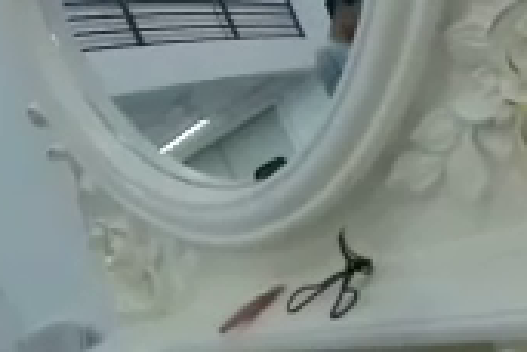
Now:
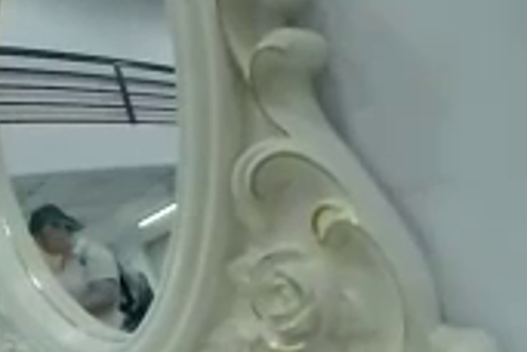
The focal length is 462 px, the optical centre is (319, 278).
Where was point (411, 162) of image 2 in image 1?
out of view
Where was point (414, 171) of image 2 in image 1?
out of view
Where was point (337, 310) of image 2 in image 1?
out of view
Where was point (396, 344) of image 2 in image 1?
out of view
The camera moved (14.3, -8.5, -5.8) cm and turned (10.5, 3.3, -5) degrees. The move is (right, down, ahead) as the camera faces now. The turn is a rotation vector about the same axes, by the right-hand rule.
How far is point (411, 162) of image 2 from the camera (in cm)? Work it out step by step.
In image 1: out of view, so can't triangulate
Estimated depth ~ 30.0 cm
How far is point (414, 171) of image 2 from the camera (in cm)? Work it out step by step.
In image 1: out of view, so can't triangulate
Estimated depth ~ 30.0 cm
